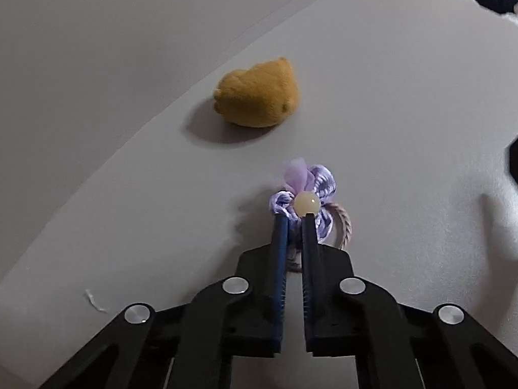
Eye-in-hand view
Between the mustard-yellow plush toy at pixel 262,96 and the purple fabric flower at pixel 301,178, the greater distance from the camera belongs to the mustard-yellow plush toy.
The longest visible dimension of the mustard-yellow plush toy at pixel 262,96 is 4.7 centimetres.
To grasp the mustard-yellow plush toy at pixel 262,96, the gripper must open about 3.3 centimetres.
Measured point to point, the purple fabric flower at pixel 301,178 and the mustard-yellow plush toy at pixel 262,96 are 5.3 centimetres apart.
